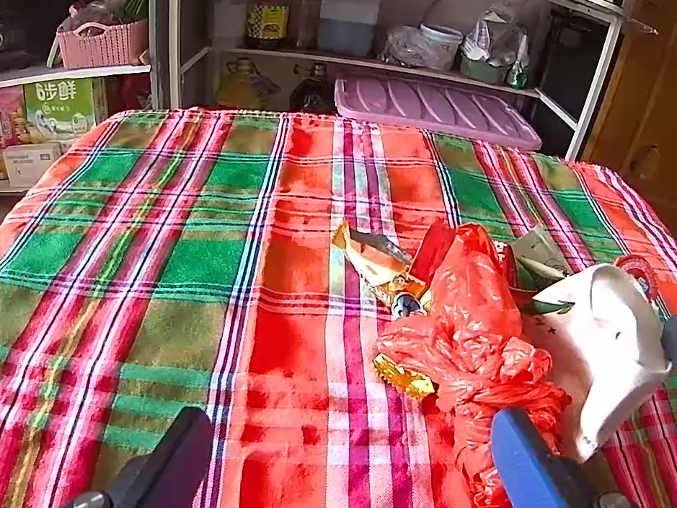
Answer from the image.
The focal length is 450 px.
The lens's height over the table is 16 centimetres.
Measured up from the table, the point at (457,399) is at 3 centimetres.
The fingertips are 5 centimetres off the table.
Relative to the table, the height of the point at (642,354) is 8 centimetres.
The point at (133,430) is 0 centimetres above the table.
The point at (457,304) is 5 centimetres above the table.
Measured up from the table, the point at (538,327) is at 5 centimetres.
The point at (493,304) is 6 centimetres above the table.
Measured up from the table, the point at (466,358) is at 4 centimetres.
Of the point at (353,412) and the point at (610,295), the point at (610,295) is higher.
